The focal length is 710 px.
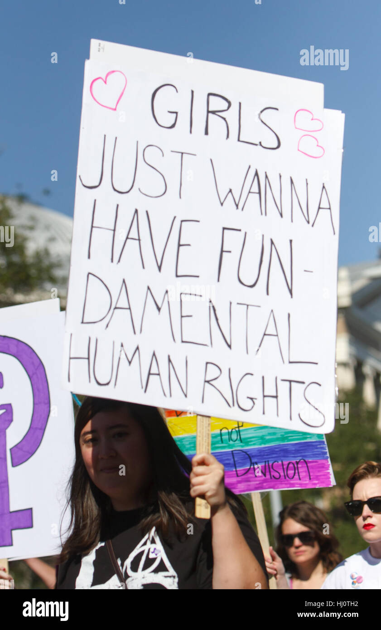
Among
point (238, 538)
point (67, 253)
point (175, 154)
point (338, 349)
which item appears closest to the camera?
point (238, 538)

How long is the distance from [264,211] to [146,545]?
46.2 inches

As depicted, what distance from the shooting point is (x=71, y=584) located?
7.39 feet

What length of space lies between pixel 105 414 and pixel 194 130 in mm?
1027

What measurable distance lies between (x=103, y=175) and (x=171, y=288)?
0.44m

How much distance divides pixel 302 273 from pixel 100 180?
0.75 meters

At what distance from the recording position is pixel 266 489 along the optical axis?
3135 millimetres

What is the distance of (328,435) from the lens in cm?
2453

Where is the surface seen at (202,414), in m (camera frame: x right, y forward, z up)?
(0.04, 2.22, -0.31)

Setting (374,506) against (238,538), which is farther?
(374,506)

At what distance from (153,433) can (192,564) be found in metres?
0.46

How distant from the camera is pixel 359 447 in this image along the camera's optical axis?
24.0m

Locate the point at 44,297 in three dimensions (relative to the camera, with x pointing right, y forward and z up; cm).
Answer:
(-263, 1282, 31)

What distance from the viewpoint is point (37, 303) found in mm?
3043

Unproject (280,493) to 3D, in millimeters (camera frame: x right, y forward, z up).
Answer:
(2386, 18859, -4718)

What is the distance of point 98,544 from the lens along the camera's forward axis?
7.61ft

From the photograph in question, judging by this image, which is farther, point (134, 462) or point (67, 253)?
point (67, 253)

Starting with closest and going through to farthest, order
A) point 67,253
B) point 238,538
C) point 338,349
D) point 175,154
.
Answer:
point 238,538 → point 175,154 → point 67,253 → point 338,349

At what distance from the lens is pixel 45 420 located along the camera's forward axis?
295 centimetres

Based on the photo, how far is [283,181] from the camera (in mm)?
2523

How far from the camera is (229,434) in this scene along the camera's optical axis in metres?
3.30

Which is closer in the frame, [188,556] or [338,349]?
[188,556]

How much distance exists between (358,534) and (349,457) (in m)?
4.69
